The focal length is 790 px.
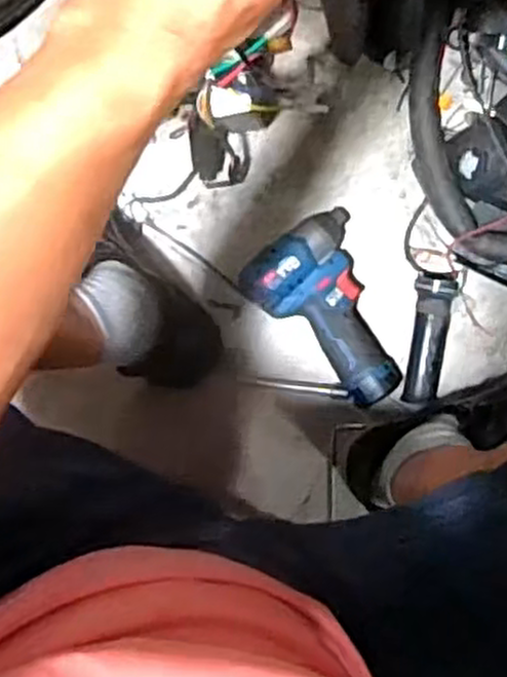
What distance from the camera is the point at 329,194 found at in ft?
2.644

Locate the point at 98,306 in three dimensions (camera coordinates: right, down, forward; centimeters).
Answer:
(-12.7, -2.9, 69.5)

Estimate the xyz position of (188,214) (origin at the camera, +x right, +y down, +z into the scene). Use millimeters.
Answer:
(-63, -130, 826)

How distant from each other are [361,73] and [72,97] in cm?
52.7

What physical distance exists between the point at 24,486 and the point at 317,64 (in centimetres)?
50.8

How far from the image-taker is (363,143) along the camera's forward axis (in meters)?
0.796

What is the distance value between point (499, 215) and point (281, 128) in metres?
0.239

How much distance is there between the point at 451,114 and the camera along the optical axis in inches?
30.47

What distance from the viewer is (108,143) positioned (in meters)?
0.323

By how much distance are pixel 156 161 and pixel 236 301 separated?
0.165 meters

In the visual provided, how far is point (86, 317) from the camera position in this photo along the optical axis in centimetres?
68.9

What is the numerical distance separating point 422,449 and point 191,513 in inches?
8.86

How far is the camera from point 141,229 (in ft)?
2.708

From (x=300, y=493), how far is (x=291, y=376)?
0.122 m

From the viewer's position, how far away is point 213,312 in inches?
32.82

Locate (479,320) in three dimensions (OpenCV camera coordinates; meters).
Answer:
(0.235, -0.020, 0.787)

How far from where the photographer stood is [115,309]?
2.308ft

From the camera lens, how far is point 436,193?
2.506 feet
